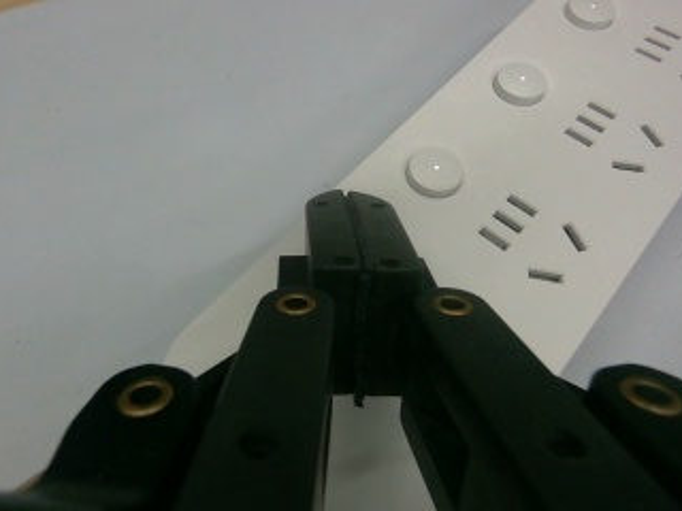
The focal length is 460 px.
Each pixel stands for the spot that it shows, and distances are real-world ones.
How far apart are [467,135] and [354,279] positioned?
0.07 m

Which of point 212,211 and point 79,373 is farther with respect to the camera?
point 212,211

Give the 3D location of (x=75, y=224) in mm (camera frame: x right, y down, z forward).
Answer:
(-89, -10, 148)

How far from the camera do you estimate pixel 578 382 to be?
0.13 meters

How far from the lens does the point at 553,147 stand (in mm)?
129

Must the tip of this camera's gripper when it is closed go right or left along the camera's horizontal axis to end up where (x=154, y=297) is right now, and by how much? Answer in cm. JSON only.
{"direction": "left", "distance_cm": 6.0}

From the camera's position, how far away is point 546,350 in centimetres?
10.3

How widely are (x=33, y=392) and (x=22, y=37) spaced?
0.519 feet

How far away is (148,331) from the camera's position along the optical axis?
13.2 cm

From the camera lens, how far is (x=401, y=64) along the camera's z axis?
18.6cm

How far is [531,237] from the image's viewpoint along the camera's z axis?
0.380 ft

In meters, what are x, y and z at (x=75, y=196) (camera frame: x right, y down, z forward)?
(-0.092, -0.020, 0.153)

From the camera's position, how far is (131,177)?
15.8 centimetres

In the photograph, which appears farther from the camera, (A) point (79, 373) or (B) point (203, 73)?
(B) point (203, 73)

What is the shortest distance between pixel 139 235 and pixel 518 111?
0.401 feet

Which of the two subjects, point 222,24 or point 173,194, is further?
point 222,24

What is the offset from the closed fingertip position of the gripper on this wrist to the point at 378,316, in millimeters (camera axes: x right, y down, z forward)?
(4, 4, -31)

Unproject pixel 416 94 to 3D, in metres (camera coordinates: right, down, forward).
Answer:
(0.029, -0.062, 0.179)

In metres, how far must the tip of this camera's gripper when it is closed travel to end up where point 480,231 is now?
0.03

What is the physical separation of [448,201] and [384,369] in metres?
0.05

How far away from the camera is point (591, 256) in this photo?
114mm

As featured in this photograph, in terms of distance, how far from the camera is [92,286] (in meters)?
0.14

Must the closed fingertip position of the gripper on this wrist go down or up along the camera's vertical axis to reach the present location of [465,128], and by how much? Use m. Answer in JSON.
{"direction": "up", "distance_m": 0.042}

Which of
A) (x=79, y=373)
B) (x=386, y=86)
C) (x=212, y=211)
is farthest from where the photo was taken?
(x=386, y=86)

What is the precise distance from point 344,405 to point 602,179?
3.48 inches

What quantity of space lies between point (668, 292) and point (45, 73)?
0.24m

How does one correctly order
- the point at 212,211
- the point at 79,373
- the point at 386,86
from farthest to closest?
the point at 386,86 → the point at 212,211 → the point at 79,373
